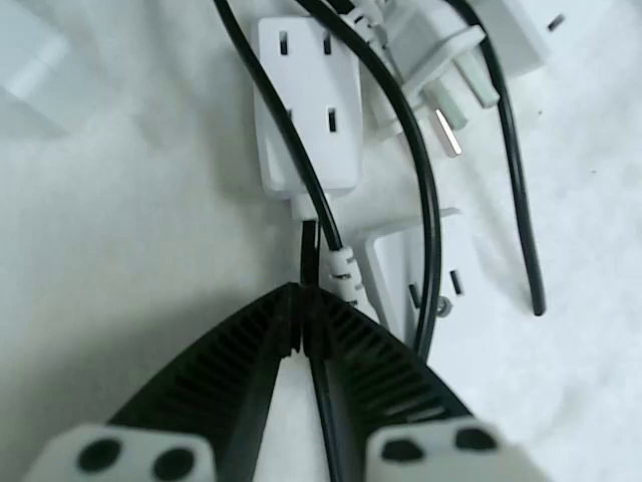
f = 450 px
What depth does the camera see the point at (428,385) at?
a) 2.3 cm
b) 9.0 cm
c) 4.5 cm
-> b
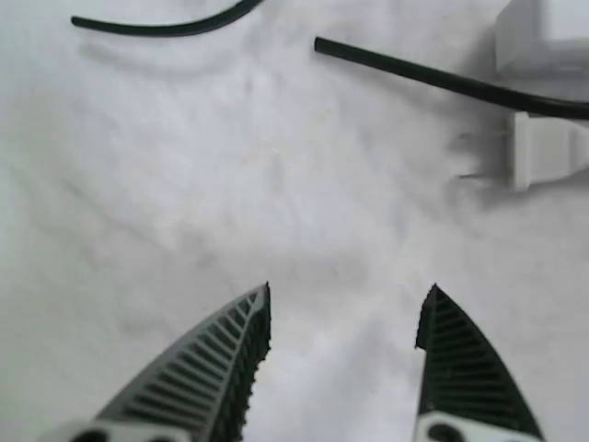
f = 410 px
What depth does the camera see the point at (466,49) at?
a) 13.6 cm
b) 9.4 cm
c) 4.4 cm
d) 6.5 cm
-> a
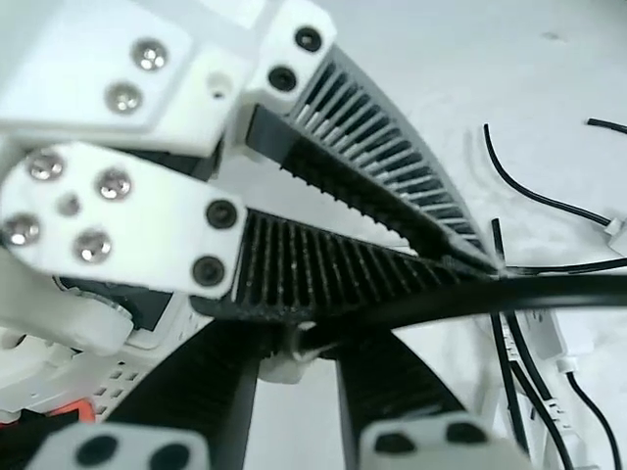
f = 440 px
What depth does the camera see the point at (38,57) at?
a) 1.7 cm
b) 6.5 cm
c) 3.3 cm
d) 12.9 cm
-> b
